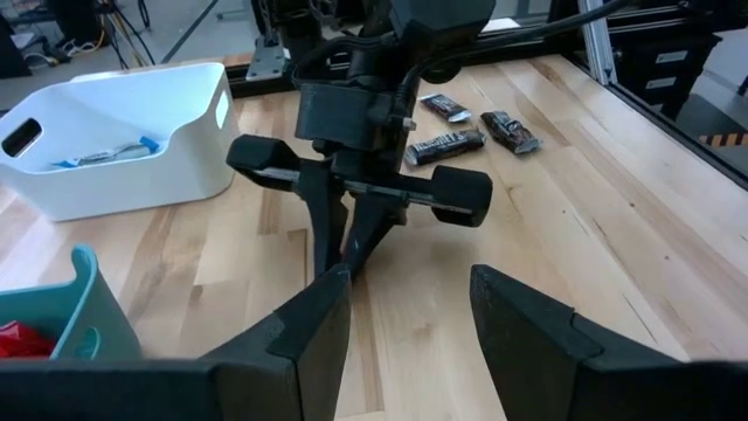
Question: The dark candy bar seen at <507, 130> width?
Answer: about 3.0 cm

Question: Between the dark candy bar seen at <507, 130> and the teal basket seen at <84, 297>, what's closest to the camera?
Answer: the teal basket

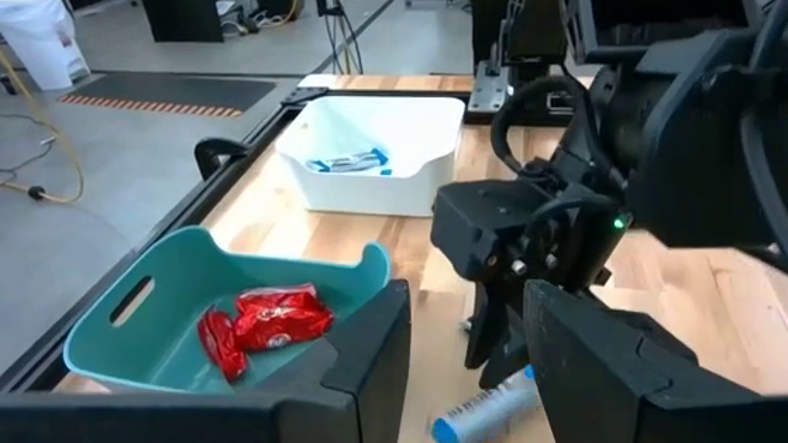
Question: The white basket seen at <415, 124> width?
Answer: about 18.4 cm

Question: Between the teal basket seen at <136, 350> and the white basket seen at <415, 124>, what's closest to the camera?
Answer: the teal basket

